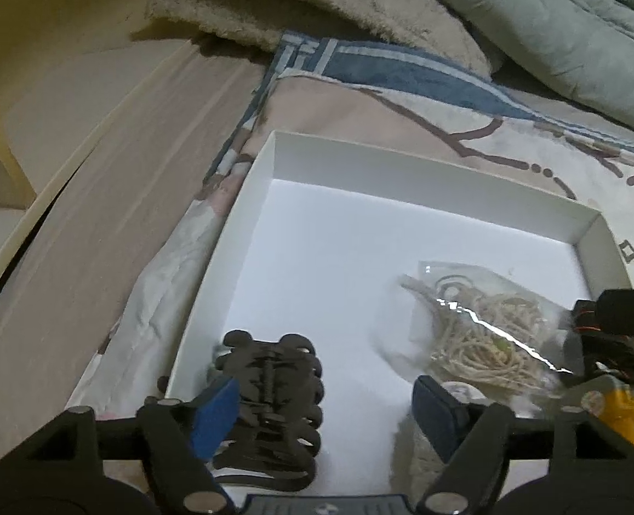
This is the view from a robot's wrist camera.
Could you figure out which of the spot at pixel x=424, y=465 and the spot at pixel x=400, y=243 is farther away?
The spot at pixel x=400, y=243
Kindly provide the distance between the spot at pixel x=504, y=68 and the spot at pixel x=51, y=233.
0.715 m
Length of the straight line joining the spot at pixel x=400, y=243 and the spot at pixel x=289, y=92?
0.214 m
